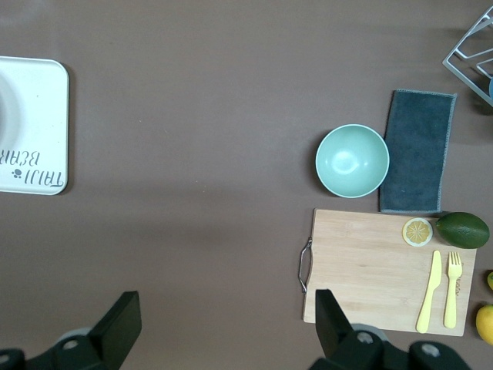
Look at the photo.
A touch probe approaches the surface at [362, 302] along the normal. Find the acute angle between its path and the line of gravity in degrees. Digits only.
2

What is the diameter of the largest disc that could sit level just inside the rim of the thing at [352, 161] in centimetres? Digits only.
12.2

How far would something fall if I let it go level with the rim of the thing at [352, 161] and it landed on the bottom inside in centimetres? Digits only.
3.5

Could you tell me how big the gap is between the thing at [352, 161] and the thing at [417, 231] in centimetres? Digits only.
10.6

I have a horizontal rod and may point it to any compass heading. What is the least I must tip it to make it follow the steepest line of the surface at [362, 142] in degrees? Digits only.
33

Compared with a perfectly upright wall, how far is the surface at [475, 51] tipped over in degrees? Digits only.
86

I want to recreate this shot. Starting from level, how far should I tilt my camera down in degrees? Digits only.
85

